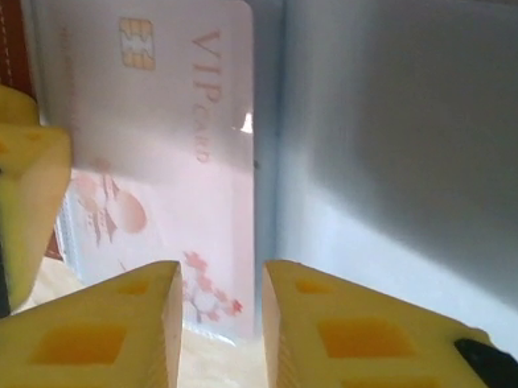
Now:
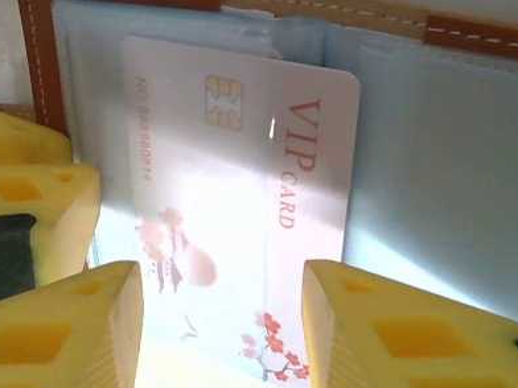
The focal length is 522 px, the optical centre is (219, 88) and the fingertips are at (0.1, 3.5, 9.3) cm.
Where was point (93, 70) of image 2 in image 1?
[57, 25]
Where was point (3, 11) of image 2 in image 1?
out of view
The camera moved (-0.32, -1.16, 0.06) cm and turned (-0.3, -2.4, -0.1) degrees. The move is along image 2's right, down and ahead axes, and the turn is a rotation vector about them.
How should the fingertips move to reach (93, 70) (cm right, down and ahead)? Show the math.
In image 1: (57, 25)
Lens distortion: small
With the camera's turn undone = (57, 25) rotated by (0.3, 2.4, 0.1) degrees = (81, 23)
Shift in y = 23 − 70 = -47 px
Pixels from centre = 23 − 88 = -65 px
Depth = (focal length × move down − pixels from centre × move ahead) ÷ shift = (522 × (-1.16) − (-65) × 0.06) ÷ (-47) = (-605.52 − (-3.9)) ÷ (-47) = -601.62 ÷ (-47) = 12.8 cm
Right of the camera = (x − centre x) × depth ÷ focal length = (93 − 219) × 12.8 ÷ 522 = -3.1 cm
Down from the camera = (y − centre y) × depth ÷ focal length = (70 − 88) × 12.8 ÷ 522 = -0.4 cm
From the fingertips = (right, down, depth) − fingertips = (-3.1, -0.4, 12.8) − (0.1, 3.5, 9.3) = (-3.2, -3.9, 3.5) cm
Between the fingers? no
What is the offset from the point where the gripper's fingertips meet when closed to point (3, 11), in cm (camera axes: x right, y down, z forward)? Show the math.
In image 1: out of view, so can't triangulate
Depth ≈ 14.5 cm
Right of the camera = (x − centre x) × depth ÷ focal length = (3 − 219) × 14.5 ÷ 522 = -6.0 cm
Down from the camera = (y − centre y) × depth ÷ focal length = (11 − 88) × 14.5 ÷ 522 = -2.1 cm
From the fingertips = (right, down, depth) − fingertips = (-6.0, -2.1, 14.5) − (0.1, 3.5, 9.3) = (-6.1, -5.6, 5.2) cm
Between the fingers? no
